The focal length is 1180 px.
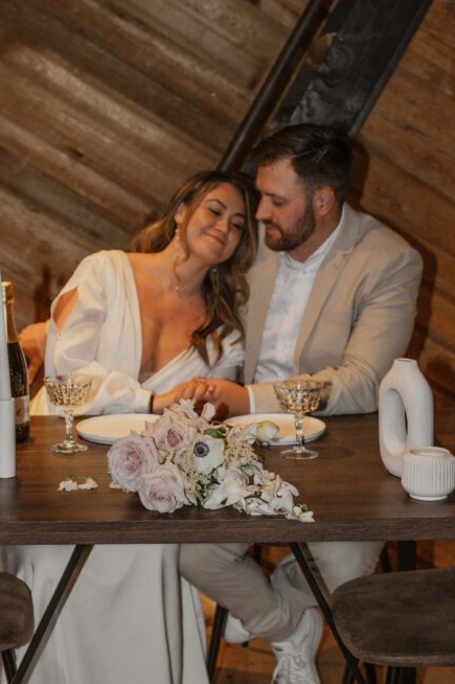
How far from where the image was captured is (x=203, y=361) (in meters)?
3.38

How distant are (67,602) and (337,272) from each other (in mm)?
1216

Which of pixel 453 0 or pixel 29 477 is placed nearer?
pixel 29 477

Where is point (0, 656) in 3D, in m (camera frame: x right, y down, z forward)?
(-0.54, 0.74, 2.78)

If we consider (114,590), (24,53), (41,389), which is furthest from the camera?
(24,53)

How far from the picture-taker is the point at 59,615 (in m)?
2.72

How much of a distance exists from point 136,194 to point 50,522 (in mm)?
2689

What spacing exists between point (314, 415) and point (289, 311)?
0.68 meters

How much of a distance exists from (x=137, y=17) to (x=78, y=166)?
2.02ft

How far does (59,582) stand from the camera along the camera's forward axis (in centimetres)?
269

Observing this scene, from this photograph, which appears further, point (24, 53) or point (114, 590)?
point (24, 53)

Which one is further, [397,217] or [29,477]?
[397,217]

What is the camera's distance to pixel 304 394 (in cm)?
242

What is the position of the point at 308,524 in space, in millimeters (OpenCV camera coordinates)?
(141, 320, 2082)

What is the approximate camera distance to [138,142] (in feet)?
15.0

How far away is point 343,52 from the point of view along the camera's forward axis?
3.80m

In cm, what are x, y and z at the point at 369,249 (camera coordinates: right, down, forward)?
(40, -26, 332)

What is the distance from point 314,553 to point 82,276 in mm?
1036

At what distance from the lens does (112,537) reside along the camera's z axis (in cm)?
208

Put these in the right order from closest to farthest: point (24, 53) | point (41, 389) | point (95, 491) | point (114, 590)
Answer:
point (95, 491) → point (114, 590) → point (41, 389) → point (24, 53)

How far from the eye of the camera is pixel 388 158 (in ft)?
12.7

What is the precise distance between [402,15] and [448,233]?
73 centimetres

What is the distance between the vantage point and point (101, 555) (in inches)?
108
